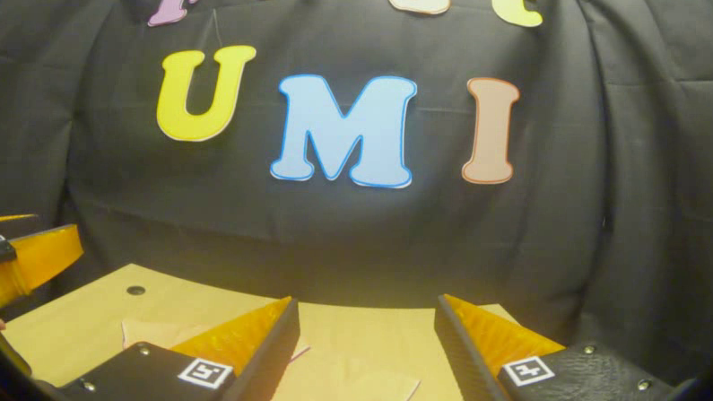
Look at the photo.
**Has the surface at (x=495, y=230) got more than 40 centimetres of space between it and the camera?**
yes

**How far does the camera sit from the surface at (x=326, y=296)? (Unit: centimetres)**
Estimated at 71.1 centimetres.

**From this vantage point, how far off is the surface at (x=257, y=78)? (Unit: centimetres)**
Roughly 65.0 centimetres.

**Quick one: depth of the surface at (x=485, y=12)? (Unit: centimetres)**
About 62.4 centimetres from the camera.

